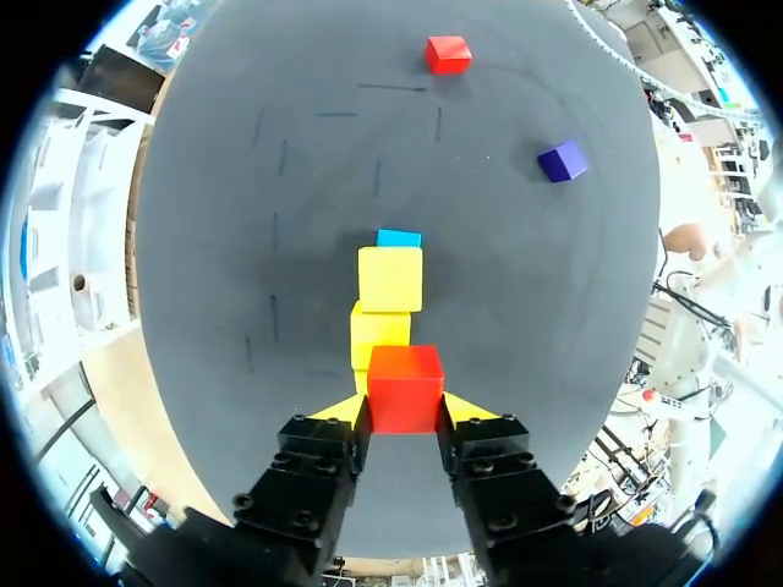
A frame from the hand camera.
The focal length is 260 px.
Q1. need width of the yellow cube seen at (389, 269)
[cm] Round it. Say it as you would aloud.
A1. three centimetres

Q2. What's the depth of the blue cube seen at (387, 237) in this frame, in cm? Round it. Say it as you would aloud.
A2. twenty centimetres

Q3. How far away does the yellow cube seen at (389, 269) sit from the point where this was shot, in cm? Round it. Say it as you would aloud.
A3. twelve centimetres

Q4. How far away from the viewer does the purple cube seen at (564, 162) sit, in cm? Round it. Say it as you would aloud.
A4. seventeen centimetres

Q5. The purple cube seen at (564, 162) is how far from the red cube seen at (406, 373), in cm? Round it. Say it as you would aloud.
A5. twenty-one centimetres

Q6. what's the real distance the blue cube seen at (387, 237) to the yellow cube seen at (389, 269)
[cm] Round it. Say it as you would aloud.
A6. eight centimetres

